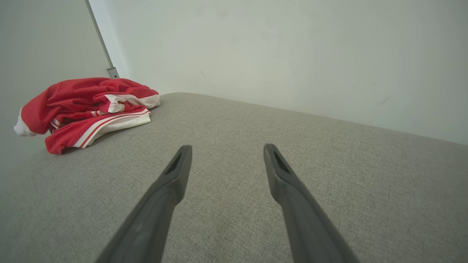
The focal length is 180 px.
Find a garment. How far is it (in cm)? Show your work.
Position in the image: (88, 109)
Edges: (73, 79), (97, 138)
Apparent size = sqrt((97 - 73)^2 + (138 - 79)^2) = 64 px
Physical size: about 11.9 cm
Distance from the camera = focal length * physical size / apparent size = 180 * 11.9 / 64 = 33.5 cm
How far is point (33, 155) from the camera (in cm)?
33.9
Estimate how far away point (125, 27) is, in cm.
82.8
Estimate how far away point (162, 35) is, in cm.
71.6
